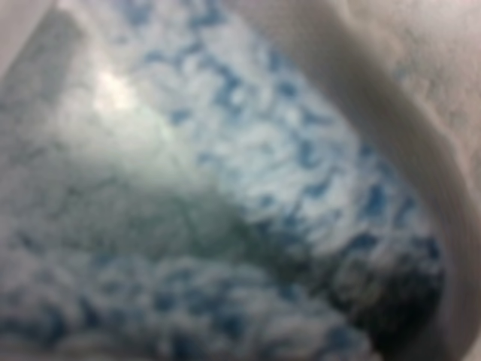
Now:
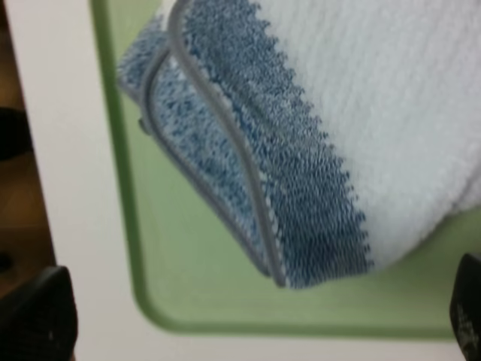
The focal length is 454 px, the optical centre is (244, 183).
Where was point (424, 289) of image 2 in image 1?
on the gripper
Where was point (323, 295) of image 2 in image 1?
out of view
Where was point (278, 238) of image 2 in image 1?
out of view
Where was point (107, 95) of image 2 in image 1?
out of view
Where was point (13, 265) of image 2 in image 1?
out of view
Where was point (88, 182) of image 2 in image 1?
out of view
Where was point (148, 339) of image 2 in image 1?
out of view
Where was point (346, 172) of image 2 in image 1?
out of view
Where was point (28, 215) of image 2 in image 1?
out of view
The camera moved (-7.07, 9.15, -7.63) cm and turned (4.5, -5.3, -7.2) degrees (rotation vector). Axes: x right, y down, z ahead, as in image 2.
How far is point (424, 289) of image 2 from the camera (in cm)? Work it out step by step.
In image 1: it moves with the camera, so can't triangulate
Depth ~ 10.8 cm
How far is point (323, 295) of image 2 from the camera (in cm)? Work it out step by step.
In image 1: out of view, so can't triangulate
Depth ~ 31.1 cm
